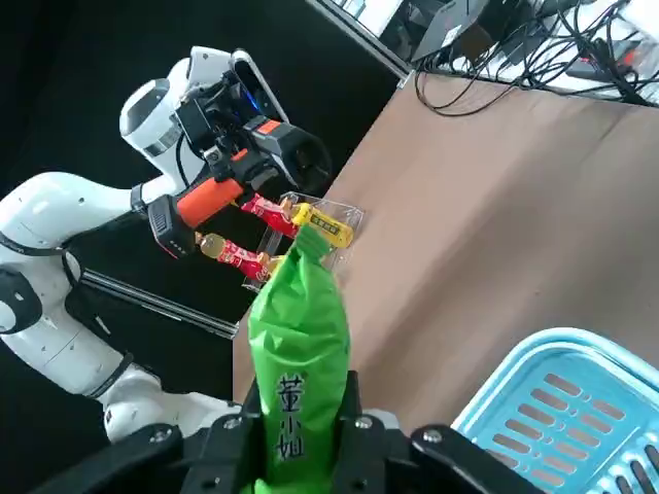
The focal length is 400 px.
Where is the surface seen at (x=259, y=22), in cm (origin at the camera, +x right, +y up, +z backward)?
(-20.7, 66.1, -115.4)

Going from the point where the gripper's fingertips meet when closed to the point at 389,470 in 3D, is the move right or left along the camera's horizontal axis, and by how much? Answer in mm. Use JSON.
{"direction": "right", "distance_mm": 22}

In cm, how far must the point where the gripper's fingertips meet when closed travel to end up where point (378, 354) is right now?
68.3

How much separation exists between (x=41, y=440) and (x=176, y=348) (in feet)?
1.533

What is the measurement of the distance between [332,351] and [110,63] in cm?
130.1

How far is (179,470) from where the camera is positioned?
0.294 feet

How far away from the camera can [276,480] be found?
0.385 ft

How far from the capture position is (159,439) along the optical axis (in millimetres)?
101

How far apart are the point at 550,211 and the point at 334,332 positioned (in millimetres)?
609

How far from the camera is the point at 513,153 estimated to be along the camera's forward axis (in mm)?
746

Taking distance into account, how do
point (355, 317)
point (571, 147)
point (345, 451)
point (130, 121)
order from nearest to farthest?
1. point (345, 451)
2. point (130, 121)
3. point (571, 147)
4. point (355, 317)

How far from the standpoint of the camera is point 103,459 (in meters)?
0.094

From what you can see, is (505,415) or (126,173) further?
(126,173)

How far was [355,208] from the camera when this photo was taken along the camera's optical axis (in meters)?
1.153

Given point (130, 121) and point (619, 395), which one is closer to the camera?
point (619, 395)

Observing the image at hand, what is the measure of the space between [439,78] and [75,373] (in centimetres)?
112.7

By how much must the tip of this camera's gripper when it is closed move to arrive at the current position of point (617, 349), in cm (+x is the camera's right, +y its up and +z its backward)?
(22.4, -2.1, -14.2)

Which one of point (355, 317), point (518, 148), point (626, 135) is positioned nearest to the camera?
point (626, 135)

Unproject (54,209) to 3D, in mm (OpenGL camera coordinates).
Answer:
(-393, 56, -561)

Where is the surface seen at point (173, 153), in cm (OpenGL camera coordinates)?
(-19.2, 11.6, -48.5)

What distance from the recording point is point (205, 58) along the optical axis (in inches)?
17.91

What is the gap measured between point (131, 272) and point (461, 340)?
122.7 cm

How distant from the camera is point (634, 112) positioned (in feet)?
1.889

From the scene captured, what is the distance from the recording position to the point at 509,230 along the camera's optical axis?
26.45 inches

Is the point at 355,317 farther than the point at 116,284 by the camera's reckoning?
No

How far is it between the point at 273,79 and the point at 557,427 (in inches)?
45.97

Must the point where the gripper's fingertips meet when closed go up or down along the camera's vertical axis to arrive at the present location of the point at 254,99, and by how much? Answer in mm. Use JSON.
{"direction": "up", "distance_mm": 215}
